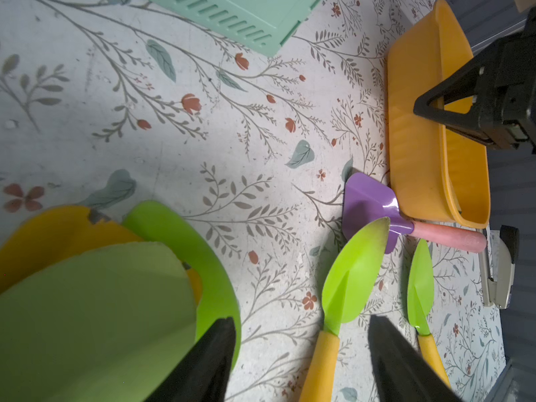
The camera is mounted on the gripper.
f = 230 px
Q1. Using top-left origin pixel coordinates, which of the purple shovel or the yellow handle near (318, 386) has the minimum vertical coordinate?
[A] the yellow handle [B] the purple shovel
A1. B

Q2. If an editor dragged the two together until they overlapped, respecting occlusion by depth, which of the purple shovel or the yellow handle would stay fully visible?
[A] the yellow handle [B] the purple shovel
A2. A

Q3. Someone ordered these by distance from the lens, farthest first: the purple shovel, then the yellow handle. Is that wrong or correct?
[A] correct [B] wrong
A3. A

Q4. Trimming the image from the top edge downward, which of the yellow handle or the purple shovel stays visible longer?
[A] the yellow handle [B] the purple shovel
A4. A

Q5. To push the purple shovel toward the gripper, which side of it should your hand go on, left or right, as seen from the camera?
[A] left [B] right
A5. B

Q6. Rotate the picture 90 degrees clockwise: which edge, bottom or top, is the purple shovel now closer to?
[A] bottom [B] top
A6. A

